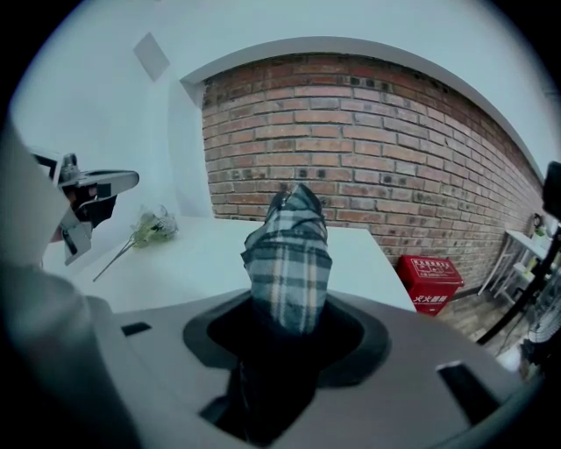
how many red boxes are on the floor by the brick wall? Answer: There is one red box by the brick wall.
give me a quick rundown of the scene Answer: A gripper is in front of a white table, with a bundle of plaid fabric at the center of the view. A flower stem lies on the left of the table, and part of another robot arm or gripper shows at the left edge. Behind it is a brick wall, with a red box on the floor to the right.
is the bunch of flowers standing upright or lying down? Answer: The flowers are lying down on the white table.
I'd like to know the distance between the spot at (289, 263) and the surface at (374, 288). Answer: Around 8.0 in
Compared with the spot at (289, 263), is the surface at (184, 221) farther from the camera? Answer: Yes
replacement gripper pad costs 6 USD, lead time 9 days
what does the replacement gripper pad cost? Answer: 6 USD
Compute the depth of the surface at (386, 181) in camera coordinates. Answer: Around 18.7 in
Is it more than 56 in from the camera to the surface at (216, 191)? Answer: No
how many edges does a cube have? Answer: 12 edges
